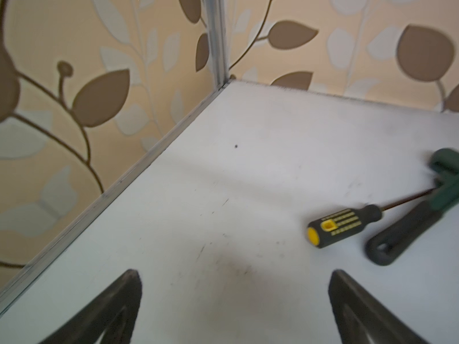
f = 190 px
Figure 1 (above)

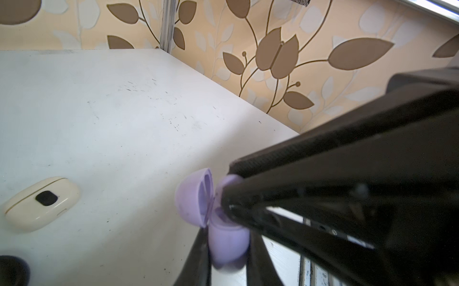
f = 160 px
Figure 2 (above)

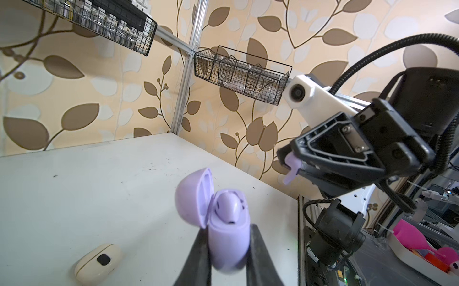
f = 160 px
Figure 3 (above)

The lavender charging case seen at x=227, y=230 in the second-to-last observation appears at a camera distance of 6.8 centimetres.
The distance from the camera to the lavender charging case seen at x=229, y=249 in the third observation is 6.9 centimetres.
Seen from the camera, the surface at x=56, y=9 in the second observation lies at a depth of 39.9 centimetres.
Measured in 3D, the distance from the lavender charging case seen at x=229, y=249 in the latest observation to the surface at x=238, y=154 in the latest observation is 74.7 centimetres.
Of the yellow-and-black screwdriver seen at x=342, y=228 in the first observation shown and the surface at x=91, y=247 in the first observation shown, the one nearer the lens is the yellow-and-black screwdriver seen at x=342, y=228 in the first observation shown.
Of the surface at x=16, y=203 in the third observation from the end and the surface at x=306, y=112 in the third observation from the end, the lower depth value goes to the surface at x=16, y=203 in the third observation from the end.
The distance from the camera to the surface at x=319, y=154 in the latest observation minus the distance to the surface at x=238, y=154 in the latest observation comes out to -68.0 centimetres.
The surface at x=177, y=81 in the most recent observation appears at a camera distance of 82.1 centimetres.
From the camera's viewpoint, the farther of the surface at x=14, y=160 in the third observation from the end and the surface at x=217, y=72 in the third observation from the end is the surface at x=217, y=72 in the third observation from the end.
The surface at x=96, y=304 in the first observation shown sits 7.2 centimetres from the camera.
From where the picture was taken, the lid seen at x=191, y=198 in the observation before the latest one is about 7.3 centimetres away.
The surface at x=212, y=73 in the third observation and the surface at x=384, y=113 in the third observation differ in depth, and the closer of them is the surface at x=384, y=113 in the third observation.
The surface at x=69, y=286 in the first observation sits 20.4 centimetres from the camera.
